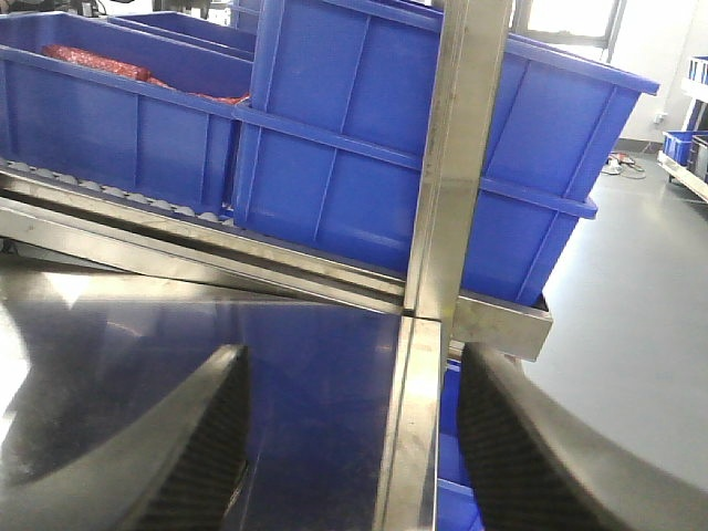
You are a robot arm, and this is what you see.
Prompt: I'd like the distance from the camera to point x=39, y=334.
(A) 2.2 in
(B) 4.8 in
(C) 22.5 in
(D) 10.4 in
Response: C

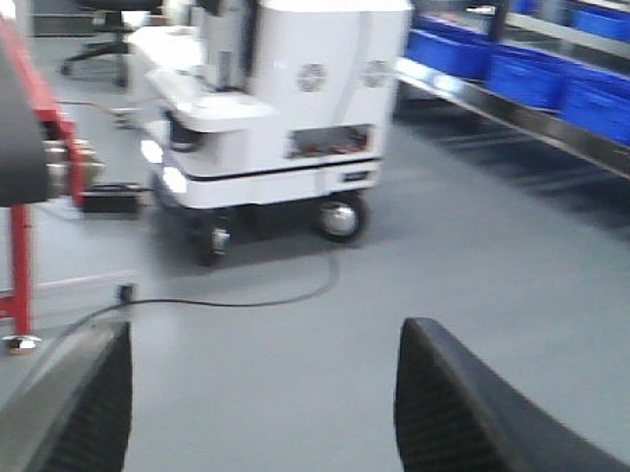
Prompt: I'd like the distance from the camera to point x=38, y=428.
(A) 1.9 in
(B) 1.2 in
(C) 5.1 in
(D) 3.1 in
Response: D

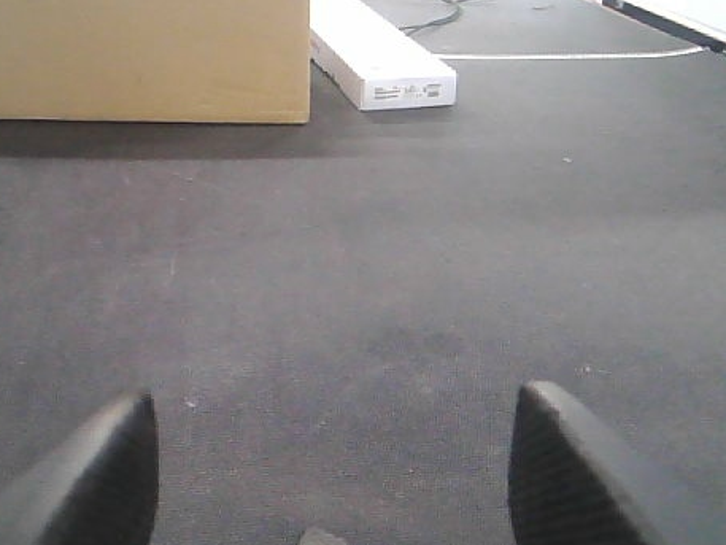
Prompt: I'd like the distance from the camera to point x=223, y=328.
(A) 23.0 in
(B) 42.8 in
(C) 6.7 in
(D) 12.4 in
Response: A

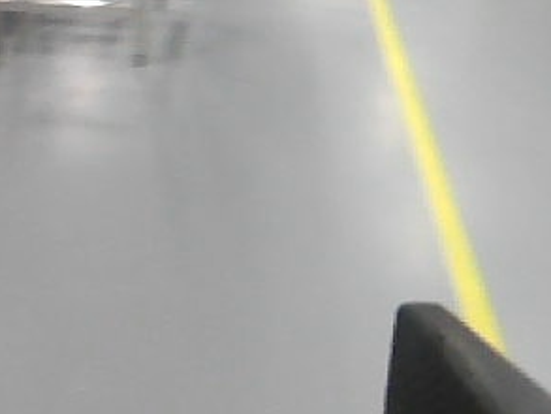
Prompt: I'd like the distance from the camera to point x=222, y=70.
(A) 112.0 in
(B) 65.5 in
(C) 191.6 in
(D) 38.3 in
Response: A

